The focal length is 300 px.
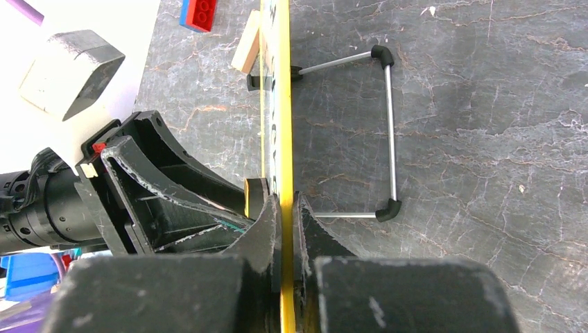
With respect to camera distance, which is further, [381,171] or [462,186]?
[381,171]

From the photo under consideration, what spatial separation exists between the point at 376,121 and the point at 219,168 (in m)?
0.23

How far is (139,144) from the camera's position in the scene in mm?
216

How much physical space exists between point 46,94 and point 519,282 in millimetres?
314

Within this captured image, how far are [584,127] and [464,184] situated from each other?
0.08 m

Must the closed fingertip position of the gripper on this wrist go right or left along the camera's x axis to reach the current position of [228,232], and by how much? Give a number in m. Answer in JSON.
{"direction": "left", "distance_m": 0.045}

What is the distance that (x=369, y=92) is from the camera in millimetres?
282

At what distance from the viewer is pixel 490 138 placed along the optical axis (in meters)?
0.22

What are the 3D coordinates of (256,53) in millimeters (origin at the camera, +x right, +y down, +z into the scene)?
(-45, -145, 378)

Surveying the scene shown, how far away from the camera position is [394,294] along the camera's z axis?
32 mm

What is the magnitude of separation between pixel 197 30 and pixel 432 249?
17.16 inches

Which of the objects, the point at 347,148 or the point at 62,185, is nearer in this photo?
the point at 62,185

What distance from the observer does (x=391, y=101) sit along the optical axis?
26.8cm

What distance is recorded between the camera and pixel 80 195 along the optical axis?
176 millimetres

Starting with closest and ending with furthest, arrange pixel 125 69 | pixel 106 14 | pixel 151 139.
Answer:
pixel 151 139
pixel 106 14
pixel 125 69

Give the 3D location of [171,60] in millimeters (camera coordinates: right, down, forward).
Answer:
(-211, -187, 522)

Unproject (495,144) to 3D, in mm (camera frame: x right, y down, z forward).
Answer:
(149, -17, 218)

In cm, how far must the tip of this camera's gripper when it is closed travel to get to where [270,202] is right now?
2.0

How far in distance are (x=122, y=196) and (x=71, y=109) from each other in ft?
0.18

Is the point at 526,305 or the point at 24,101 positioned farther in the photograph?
the point at 526,305

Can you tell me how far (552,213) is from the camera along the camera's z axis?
0.20 m

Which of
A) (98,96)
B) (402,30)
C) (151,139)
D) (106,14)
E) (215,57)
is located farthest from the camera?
(106,14)

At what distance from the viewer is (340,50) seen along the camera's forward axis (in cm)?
30.5

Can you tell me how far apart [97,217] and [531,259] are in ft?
0.94

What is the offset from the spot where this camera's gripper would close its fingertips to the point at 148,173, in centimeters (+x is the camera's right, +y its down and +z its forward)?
(-8.7, -1.3, 3.4)

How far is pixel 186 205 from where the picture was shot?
0.640ft

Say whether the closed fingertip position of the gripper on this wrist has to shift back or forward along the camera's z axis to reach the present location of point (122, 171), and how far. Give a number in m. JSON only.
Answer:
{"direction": "forward", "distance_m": 0.027}
